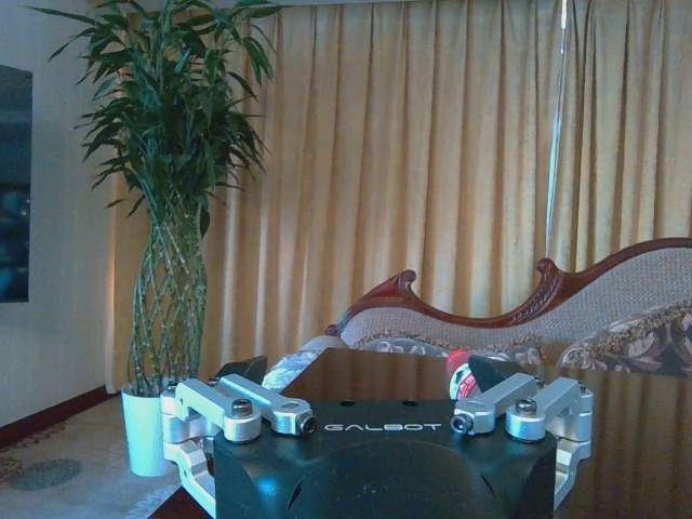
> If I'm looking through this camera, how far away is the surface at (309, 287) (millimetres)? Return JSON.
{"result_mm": 2410}
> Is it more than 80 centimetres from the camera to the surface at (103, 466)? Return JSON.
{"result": true}
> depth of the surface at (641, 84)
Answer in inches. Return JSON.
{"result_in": 85.0}
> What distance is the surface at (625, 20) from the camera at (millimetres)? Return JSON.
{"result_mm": 2164}
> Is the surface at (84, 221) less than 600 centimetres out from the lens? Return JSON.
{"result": true}
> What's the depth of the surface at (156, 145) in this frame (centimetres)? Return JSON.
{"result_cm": 167.8}
